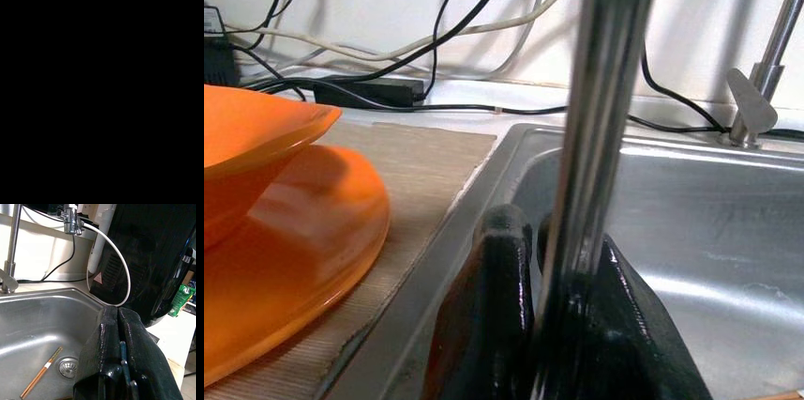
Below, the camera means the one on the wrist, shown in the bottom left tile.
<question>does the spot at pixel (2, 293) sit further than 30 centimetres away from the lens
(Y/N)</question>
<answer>Y</answer>
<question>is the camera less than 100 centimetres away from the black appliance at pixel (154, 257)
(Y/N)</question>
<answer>Y</answer>
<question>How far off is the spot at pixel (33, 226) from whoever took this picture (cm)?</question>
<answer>52.7 centimetres</answer>
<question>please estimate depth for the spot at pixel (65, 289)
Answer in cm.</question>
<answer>66.1 centimetres</answer>
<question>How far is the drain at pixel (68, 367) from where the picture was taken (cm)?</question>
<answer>57.2 centimetres</answer>
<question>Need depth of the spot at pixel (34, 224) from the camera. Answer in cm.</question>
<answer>52.6 centimetres</answer>
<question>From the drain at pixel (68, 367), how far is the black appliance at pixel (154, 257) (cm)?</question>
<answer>47.1 centimetres</answer>
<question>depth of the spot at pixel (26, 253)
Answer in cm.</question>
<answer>55.7 centimetres</answer>
